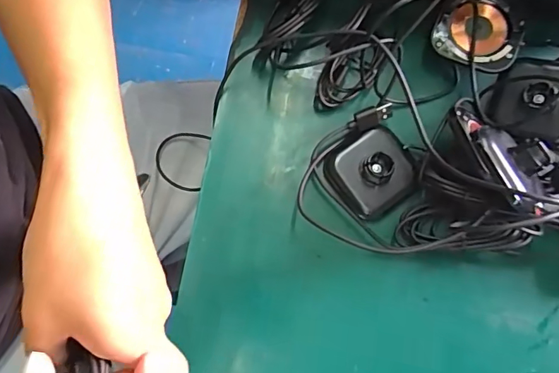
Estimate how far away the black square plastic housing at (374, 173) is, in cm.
32.9
